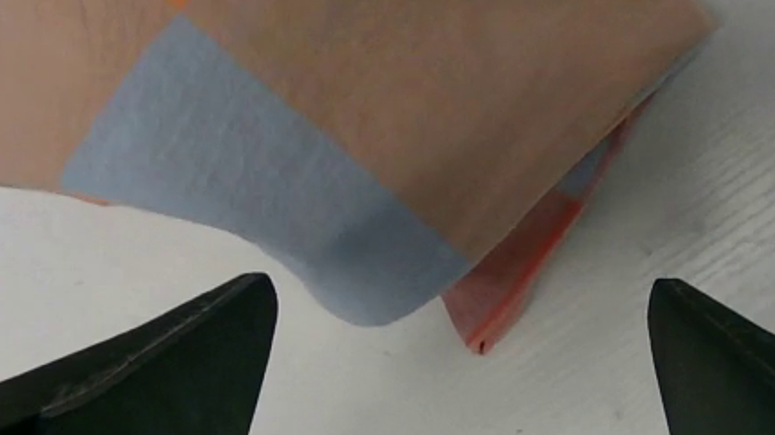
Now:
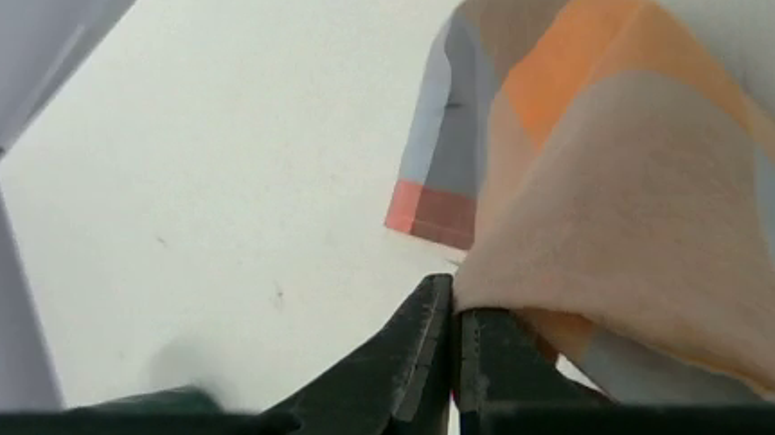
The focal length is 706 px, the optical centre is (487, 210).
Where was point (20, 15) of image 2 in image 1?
out of view
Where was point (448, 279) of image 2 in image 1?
on the gripper
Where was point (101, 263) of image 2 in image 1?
out of view
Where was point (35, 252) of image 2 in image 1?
out of view
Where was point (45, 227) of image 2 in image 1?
out of view
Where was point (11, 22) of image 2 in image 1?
out of view
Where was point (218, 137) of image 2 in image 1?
out of view
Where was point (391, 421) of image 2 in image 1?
on the gripper
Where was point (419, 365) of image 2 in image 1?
on the gripper
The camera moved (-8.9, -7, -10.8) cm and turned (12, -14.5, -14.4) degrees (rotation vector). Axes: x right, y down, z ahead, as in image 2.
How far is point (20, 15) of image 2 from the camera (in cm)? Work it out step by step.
Match in image 1: out of view, so can't triangulate
Depth by eye ≈ 59.7 cm
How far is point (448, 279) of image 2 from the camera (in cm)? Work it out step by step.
Match in image 1: it moves with the camera, so can't triangulate
Depth by eye ≈ 14.0 cm
